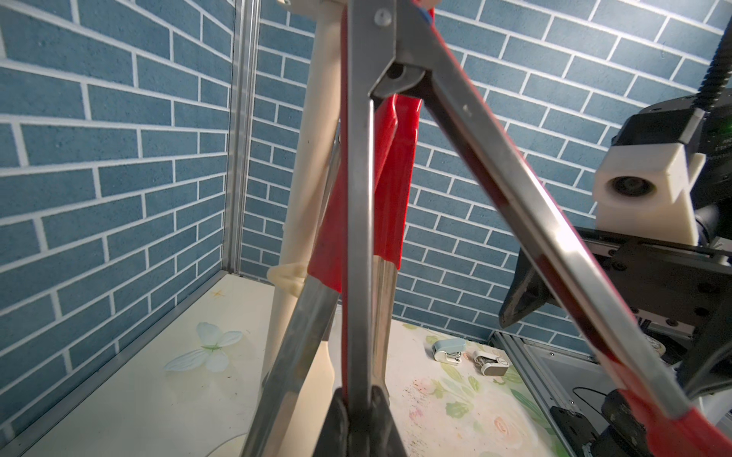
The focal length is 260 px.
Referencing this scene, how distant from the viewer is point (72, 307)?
0.31 metres

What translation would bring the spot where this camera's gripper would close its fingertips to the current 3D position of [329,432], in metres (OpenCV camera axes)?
(-0.008, -0.002, -0.025)

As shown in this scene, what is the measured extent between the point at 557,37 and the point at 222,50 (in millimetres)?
616

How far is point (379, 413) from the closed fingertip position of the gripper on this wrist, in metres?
0.02

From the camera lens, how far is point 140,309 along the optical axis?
417mm

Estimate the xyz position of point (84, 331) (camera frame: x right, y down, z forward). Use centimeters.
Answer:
(-35.5, 10.4, 33.1)

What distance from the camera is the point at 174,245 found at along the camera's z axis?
46.0 centimetres

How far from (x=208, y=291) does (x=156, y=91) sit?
14.00 inches

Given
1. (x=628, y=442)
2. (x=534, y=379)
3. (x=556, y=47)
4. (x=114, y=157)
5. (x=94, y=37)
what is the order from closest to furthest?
(x=94, y=37)
(x=114, y=157)
(x=628, y=442)
(x=556, y=47)
(x=534, y=379)

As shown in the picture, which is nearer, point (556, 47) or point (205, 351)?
point (205, 351)

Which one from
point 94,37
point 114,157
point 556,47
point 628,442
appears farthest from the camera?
point 556,47

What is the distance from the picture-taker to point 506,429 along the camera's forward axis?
0.44 m

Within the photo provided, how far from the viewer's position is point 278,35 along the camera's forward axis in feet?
1.64

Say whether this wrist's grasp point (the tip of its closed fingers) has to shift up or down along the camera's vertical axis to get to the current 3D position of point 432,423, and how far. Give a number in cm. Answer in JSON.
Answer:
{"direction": "down", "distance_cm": 21.7}

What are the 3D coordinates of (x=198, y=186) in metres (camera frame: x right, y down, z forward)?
(-0.304, -0.103, 0.487)

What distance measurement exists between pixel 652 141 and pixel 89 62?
46.8cm

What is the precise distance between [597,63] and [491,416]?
0.65 m

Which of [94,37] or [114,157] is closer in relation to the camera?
[94,37]

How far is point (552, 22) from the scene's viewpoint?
0.47m

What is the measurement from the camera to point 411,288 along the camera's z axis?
2.249ft

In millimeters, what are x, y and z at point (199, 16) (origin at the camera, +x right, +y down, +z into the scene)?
(-236, -321, 384)

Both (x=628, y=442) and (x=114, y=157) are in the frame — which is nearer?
(x=114, y=157)

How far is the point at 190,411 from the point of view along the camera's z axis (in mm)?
332

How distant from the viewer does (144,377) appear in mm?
357

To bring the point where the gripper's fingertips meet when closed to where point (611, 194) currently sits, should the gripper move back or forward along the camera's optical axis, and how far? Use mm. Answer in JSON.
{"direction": "forward", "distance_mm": 67}

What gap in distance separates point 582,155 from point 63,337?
0.91 metres

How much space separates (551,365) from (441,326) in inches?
10.69
